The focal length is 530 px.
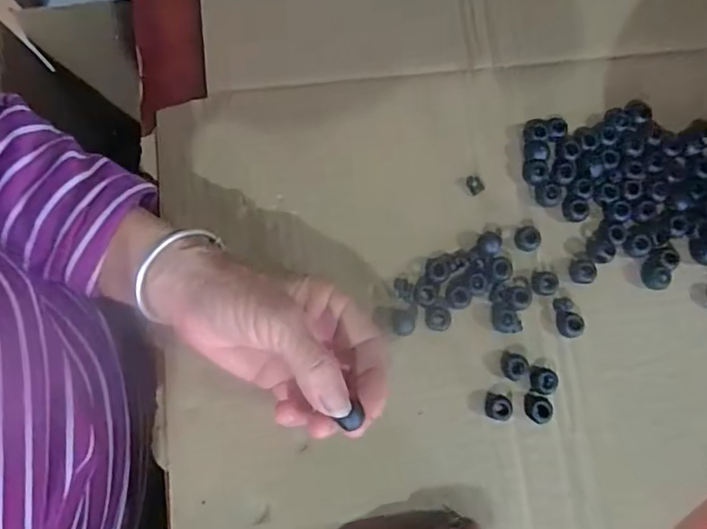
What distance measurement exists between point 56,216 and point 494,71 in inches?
11.43

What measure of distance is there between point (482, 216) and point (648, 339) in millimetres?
127

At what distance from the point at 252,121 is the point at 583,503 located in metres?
0.314

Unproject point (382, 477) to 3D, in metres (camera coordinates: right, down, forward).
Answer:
(0.017, 0.124, 0.306)

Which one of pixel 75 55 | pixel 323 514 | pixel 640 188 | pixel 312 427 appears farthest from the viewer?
pixel 75 55

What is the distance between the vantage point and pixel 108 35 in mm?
643

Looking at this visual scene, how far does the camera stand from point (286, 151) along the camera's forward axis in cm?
35.2

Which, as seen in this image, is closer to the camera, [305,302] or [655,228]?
[305,302]

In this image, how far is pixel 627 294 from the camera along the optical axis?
33.0cm

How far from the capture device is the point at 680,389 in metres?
0.320

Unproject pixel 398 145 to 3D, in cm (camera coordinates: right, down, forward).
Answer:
(3.0, -8.0, 35.2)

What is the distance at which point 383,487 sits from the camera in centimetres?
30.5

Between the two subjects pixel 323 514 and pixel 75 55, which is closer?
pixel 323 514

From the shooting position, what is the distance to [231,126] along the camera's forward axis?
1.168 feet

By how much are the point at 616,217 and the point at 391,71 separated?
175 mm

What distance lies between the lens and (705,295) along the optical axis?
0.329 m

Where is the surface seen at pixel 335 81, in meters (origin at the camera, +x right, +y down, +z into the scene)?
(-0.012, -0.126, 0.361)

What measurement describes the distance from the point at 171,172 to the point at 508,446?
0.274m

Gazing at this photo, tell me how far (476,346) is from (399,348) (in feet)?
0.157

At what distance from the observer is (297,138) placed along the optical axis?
1.164 feet

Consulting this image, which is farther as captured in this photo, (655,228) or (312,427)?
(655,228)

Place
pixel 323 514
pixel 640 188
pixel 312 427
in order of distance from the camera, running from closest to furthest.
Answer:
pixel 312 427
pixel 323 514
pixel 640 188

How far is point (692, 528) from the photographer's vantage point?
11.88 inches
